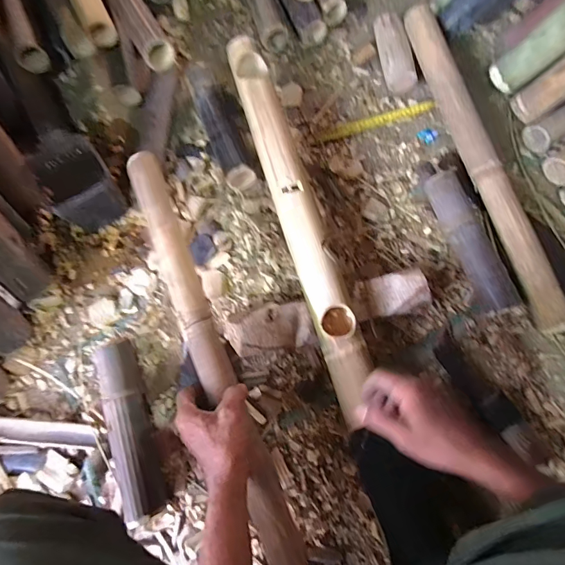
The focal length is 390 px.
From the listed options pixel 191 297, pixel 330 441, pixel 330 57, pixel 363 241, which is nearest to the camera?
pixel 191 297

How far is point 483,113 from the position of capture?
2.613 feet

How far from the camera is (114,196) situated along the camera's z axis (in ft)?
2.144

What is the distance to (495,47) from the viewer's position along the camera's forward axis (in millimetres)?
795

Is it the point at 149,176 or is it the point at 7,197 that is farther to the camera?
the point at 7,197

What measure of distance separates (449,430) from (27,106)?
86.2 centimetres

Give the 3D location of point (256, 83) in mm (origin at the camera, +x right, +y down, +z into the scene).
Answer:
(-44, -337, 657)

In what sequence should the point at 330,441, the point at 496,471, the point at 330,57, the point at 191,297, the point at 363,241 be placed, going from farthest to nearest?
the point at 330,57, the point at 363,241, the point at 330,441, the point at 191,297, the point at 496,471

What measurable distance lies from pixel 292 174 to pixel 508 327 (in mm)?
445

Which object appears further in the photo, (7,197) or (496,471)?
(7,197)

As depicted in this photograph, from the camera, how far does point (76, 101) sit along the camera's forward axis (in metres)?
0.791

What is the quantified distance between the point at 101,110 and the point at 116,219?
0.816ft

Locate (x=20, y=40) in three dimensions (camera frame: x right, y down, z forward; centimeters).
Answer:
(-45.1, -41.8, 67.1)

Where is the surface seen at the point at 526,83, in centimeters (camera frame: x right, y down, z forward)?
(46.1, -37.5, 73.4)

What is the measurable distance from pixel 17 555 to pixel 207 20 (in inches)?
37.59

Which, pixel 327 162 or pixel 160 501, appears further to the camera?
pixel 327 162

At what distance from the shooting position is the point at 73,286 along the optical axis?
26.88 inches

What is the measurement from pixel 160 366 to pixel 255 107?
1.512ft

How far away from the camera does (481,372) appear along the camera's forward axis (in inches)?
25.10

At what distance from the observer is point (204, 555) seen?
36.5 cm

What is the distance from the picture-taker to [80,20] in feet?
2.098

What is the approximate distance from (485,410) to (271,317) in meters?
0.363

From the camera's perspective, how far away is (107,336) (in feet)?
2.156
